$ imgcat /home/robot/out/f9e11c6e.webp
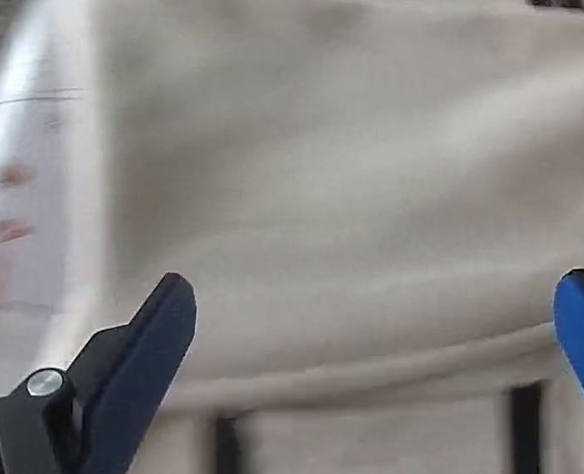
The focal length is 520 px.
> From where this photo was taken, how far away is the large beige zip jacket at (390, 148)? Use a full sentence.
Relative to the camera, the large beige zip jacket at (390, 148) sits at a depth of 20.6 cm.
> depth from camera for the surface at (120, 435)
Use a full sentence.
The surface at (120, 435) is at a depth of 7.9 cm.
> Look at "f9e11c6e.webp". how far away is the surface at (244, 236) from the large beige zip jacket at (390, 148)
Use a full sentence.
Measured in 3D, the distance from the large beige zip jacket at (390, 148) to the surface at (244, 236) is 7.0 cm.
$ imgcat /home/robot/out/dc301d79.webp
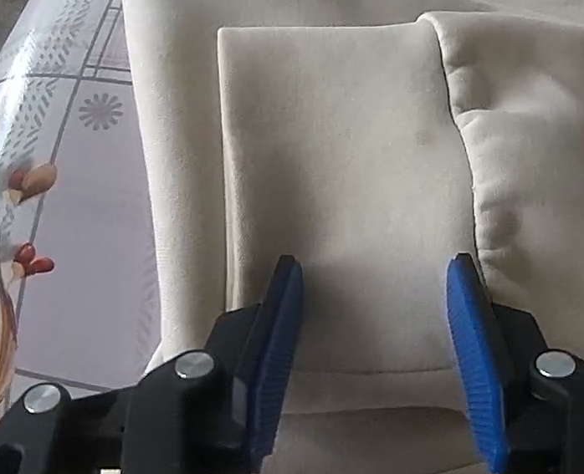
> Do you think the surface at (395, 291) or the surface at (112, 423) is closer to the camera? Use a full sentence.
Between the surface at (395, 291) and the surface at (112, 423), the one more in the foreground is the surface at (112, 423).
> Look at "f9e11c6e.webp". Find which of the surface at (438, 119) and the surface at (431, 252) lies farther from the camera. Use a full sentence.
When the surface at (438, 119) and the surface at (431, 252) are compared by camera distance, the farther is the surface at (438, 119).
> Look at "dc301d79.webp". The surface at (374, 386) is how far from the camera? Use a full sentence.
The range from the camera to the surface at (374, 386) is 11.9 cm.
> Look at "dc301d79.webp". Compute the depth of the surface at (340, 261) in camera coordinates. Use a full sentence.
In camera coordinates, the surface at (340, 261) has a depth of 12.9 cm.
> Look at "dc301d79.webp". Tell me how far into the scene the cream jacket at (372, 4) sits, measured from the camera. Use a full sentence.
The z-distance from the camera to the cream jacket at (372, 4) is 17.2 cm.
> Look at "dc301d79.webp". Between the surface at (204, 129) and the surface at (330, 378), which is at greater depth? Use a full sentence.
Of the surface at (204, 129) and the surface at (330, 378), the more distant from the viewpoint is the surface at (204, 129).
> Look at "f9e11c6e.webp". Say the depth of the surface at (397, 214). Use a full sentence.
The surface at (397, 214) lies at roughly 19.2 cm from the camera.
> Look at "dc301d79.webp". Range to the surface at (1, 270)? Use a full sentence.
From the look of it, the surface at (1, 270) is 13.6 cm from the camera.
